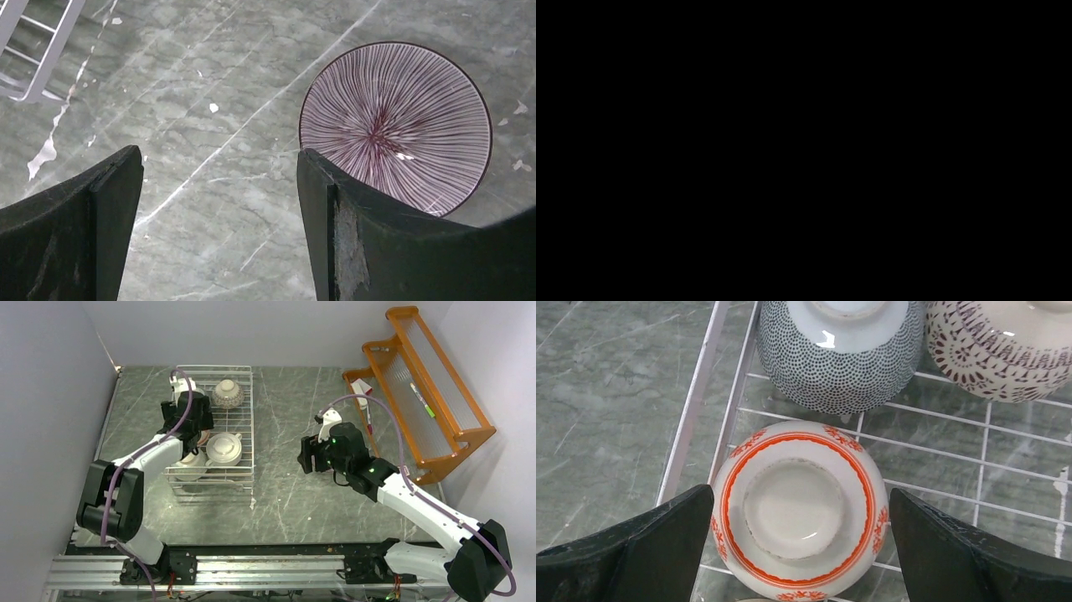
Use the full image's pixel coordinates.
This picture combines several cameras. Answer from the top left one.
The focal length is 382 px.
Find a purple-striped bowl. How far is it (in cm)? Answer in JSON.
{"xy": [391, 127], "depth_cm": 27.4}
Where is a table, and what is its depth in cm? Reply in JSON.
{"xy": [236, 24], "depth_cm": 30.8}
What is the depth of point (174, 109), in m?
0.308
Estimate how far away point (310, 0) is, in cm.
30.3
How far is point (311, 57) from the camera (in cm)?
29.8
